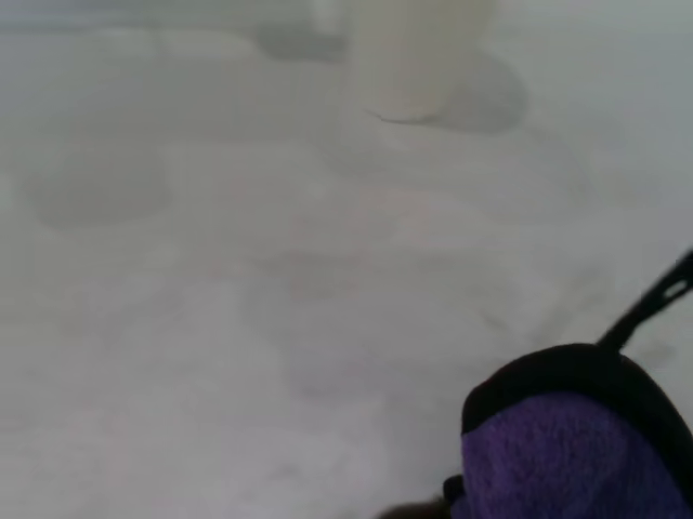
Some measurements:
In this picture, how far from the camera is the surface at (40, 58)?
Roughly 12in from the viewpoint.
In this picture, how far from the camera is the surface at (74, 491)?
Roughly 8in from the viewpoint.
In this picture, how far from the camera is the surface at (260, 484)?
Roughly 9in from the viewpoint.
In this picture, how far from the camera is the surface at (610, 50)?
Roughly 16in from the viewpoint.
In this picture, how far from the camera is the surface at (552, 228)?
Roughly 12in from the viewpoint.
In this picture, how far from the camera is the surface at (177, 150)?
Roughly 12in from the viewpoint.
